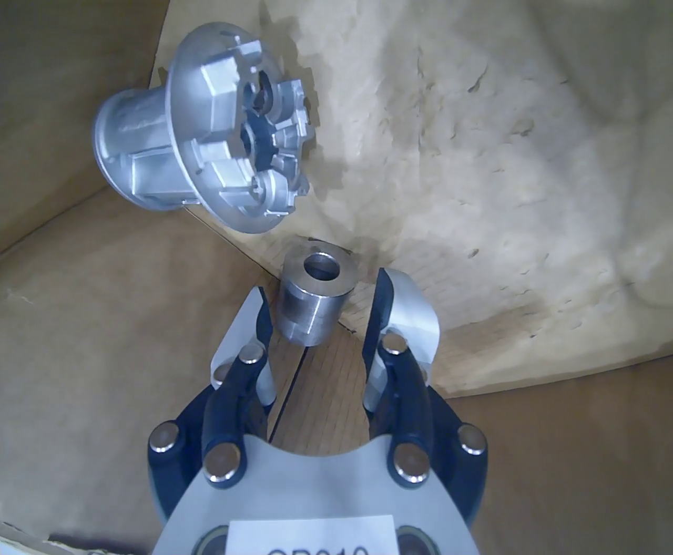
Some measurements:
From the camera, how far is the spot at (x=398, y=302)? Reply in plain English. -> The spot at (x=398, y=302) appears at a camera distance of 9.7 cm.
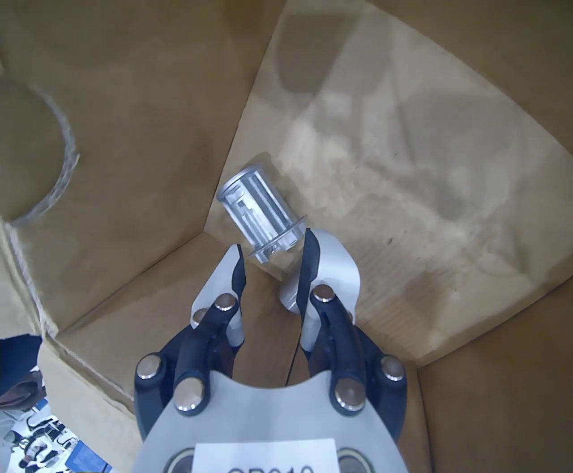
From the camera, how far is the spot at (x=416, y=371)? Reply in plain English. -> The spot at (x=416, y=371) appears at a camera distance of 23.3 cm.
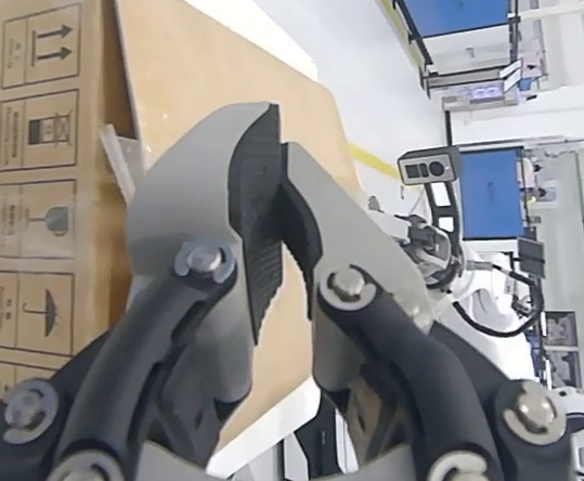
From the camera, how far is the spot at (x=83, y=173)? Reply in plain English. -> The spot at (x=83, y=173) appears at a camera distance of 20.6 cm.
